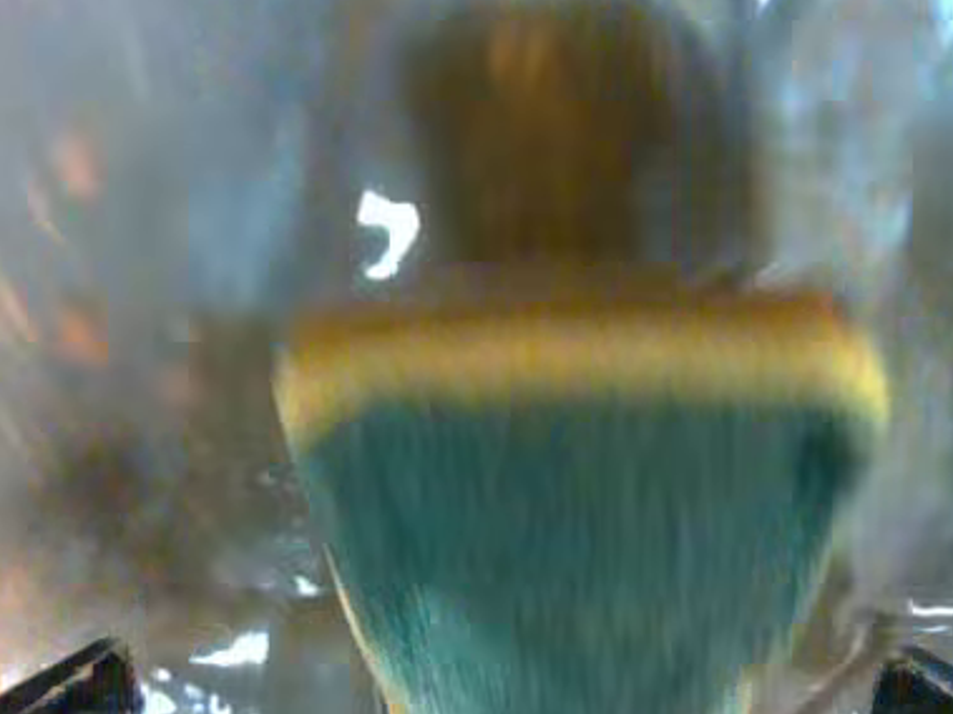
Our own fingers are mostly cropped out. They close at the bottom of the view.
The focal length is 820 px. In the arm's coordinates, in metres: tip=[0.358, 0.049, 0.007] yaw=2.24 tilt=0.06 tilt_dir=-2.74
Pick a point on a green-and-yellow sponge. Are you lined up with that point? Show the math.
Green-and-yellow sponge: at (574, 571)
Spot straight below the gripper: (500, 633)
Offset right in the image ≈ 0.006 m
Offset up in the image ≈ 0.026 m
Image right, in the arm's axes = (cos(yaw), sin(yaw)) = (cos(2.24), sin(2.24)) = (-0.620, 0.784)
Image up, in the arm's axes = (-sin(yaw), cos(yaw)) = (-0.784, -0.620)
Move = offset right × image right + offset up × image up = 0.006 × (-0.620, 0.784) + 0.026 × (-0.784, -0.620) = (-0.024, -0.011) m
Target = tip + move = (0.358, 0.049) + (-0.024, -0.011) = (0.334, 0.038) m
Length of the move = √((-0.024)² + (-0.011)²) = 0.026 m
Lined up (within 0.02 m)? 0.026 ≥ 0.02, so no
